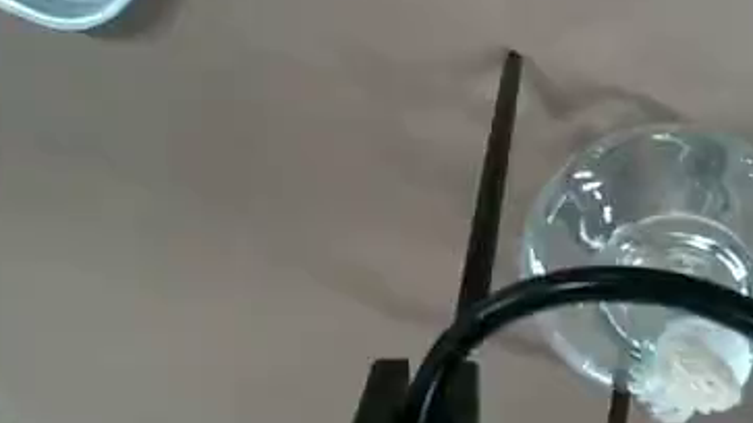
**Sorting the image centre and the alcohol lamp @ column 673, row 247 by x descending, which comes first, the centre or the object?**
the object

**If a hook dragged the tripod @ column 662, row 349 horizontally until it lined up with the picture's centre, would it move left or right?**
left

